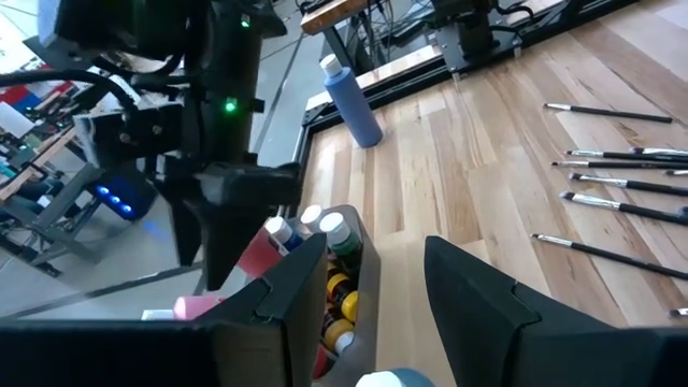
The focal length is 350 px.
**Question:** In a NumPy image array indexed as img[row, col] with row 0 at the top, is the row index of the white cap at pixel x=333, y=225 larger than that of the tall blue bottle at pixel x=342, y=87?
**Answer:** Yes.

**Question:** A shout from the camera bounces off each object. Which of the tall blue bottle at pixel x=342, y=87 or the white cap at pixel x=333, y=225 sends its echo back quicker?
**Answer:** The white cap.

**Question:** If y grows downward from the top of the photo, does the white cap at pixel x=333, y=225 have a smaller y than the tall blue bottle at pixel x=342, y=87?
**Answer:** No.

